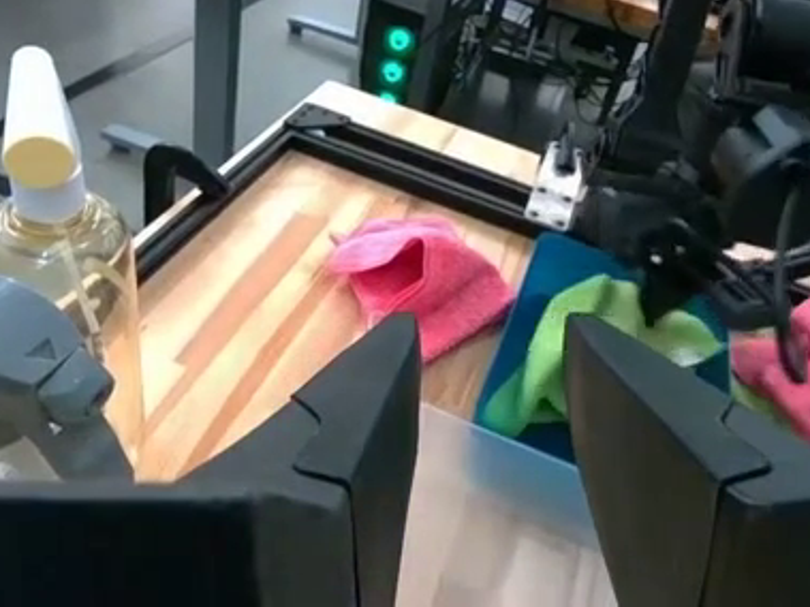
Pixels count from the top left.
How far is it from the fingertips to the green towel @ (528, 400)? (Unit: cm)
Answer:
43.0 cm.
